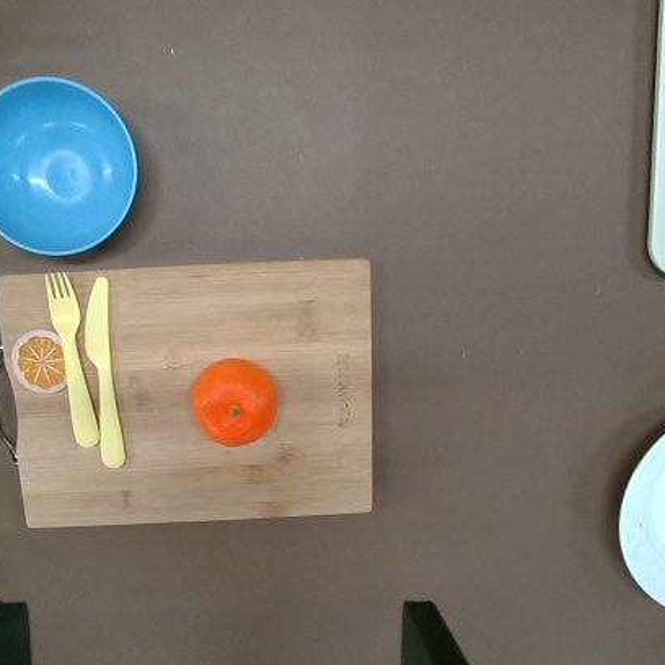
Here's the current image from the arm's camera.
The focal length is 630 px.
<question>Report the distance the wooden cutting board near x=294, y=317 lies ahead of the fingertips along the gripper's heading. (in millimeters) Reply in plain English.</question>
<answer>The axial distance from the jaws to the wooden cutting board near x=294, y=317 is 408 millimeters.</answer>
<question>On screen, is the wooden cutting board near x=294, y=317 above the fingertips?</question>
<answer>Yes.</answer>
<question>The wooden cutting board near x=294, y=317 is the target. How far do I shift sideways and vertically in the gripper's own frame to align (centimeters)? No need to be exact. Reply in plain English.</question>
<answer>Aligning the claw with the wooden cutting board near x=294, y=317 in gripper coordinates takes 4 centimeters right and 8 centimeters up.</answer>
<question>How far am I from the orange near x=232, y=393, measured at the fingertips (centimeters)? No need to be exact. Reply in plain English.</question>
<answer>The orange near x=232, y=393 lies roughly 36 centimeters from the fingertips.</answer>
